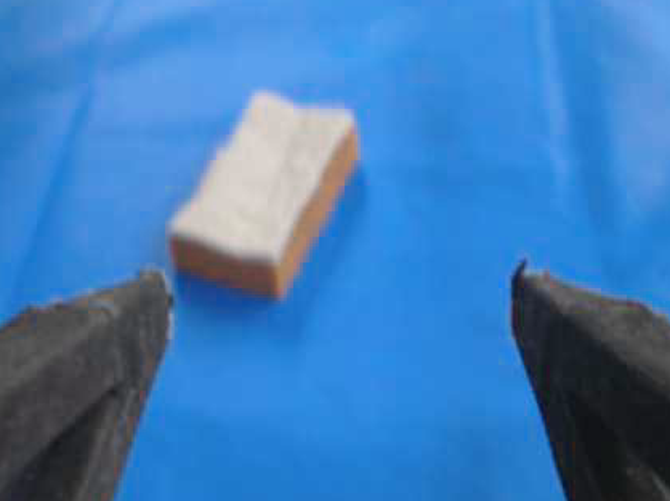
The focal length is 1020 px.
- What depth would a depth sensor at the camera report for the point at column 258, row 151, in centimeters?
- 48.1 cm.
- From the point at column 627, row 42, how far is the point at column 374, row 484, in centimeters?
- 32.3 cm.
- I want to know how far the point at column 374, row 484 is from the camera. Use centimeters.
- 40.2 cm.
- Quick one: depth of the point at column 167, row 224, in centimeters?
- 50.7 cm.
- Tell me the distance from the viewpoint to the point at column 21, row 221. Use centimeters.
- 51.0 cm.
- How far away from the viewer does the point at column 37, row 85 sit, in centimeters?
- 58.2 cm.
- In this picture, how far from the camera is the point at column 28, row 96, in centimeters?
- 57.5 cm.
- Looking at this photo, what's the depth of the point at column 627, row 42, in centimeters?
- 59.0 cm.
